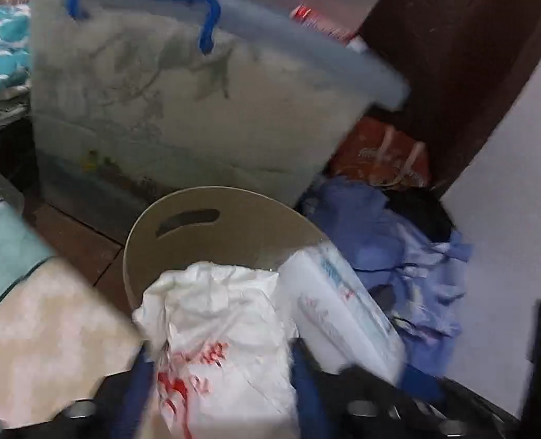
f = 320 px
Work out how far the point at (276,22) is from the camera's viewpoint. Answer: 21.4 cm.
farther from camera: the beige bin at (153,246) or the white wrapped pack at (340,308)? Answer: The beige bin.
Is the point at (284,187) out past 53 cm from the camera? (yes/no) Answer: No.
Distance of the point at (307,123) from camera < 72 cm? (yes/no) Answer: Yes.
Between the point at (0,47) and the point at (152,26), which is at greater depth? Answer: The point at (0,47).
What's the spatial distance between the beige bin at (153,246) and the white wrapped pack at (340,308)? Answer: 18.9 cm.
